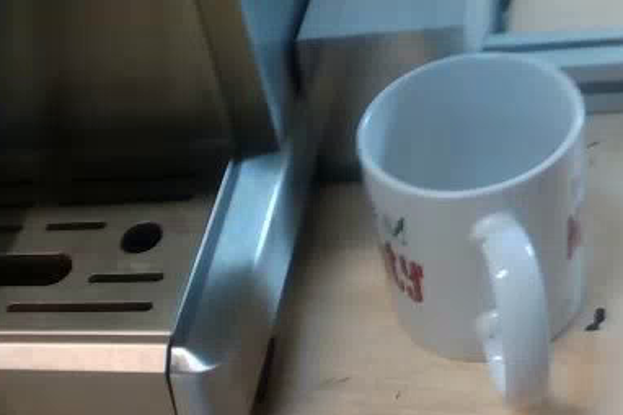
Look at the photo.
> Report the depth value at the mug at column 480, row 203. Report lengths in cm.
34.0 cm
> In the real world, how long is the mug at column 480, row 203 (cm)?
12.2 cm
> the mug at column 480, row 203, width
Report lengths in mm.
76 mm
